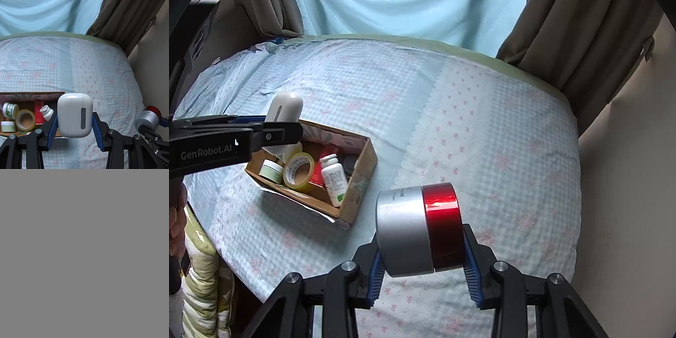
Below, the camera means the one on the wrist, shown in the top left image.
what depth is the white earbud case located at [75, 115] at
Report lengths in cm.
Approximately 10.1 cm
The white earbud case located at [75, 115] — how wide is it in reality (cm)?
Approximately 4.1 cm
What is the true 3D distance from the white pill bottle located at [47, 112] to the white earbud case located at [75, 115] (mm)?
Approximately 259 mm
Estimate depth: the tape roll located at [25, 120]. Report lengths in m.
Approximately 0.364 m
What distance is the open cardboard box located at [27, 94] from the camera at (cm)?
Approximately 33.1 cm
